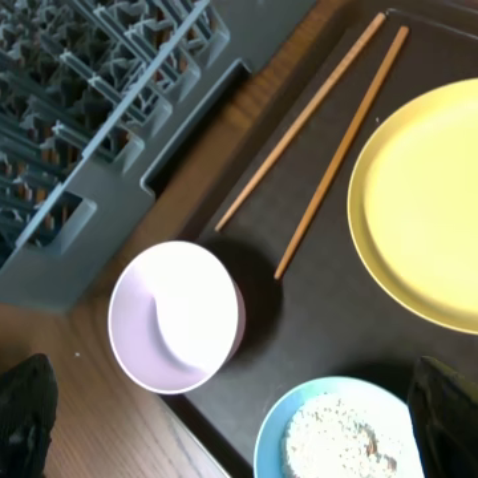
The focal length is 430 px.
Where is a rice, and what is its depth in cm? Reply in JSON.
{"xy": [335, 446], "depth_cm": 30.0}
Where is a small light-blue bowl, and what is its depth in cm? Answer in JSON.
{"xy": [359, 391], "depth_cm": 28.9}
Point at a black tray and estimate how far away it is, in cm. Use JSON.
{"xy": [329, 327], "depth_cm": 33.5}
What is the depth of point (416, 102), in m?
0.327
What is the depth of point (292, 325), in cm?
34.7
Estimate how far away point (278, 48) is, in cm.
41.4
